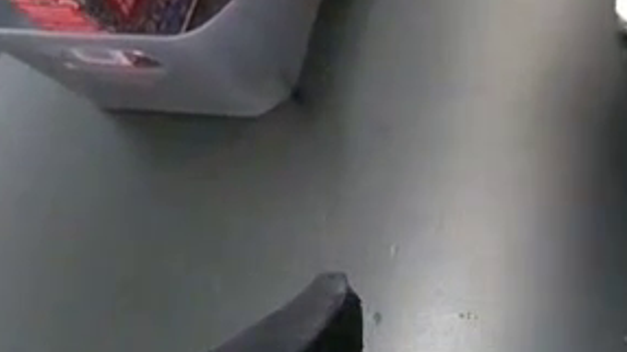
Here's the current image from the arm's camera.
**Is the distance from the camera to the spot at (99, 329) greater than the distance to the spot at (429, 342)?**
yep

**I want to know how far the spot at (431, 191) is from the camera.**
33.5 cm

**For the log: distance between the spot at (193, 75) and the spot at (431, 191)?**
12.3 cm

**Say the depth of the spot at (193, 75).**
35.0 cm

**What's the distance from my viewpoint to the spot at (389, 333)?**
31.4 cm

**What's the z-distance of the spot at (99, 44) from the camera?**
33.7 cm

**The spot at (573, 62): more than 20 cm from the lens or not?**
yep

